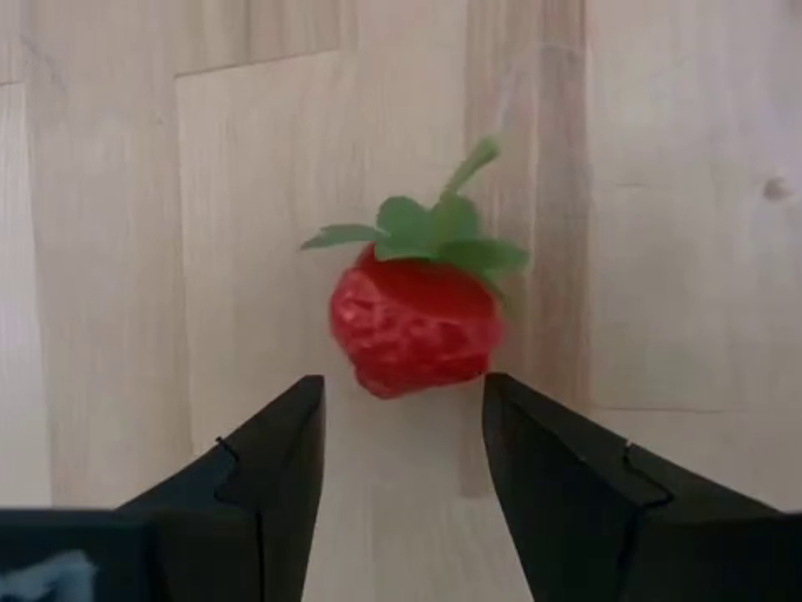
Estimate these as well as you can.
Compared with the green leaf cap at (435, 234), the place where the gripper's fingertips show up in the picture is lower.
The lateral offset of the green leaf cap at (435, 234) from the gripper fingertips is 0.008 m right.
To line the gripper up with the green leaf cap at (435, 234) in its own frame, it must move 0.028 m up.
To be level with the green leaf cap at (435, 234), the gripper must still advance 0.019 m.
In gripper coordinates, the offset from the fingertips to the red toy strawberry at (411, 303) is 0.001 m right, 0.022 m up and 0.005 m back.
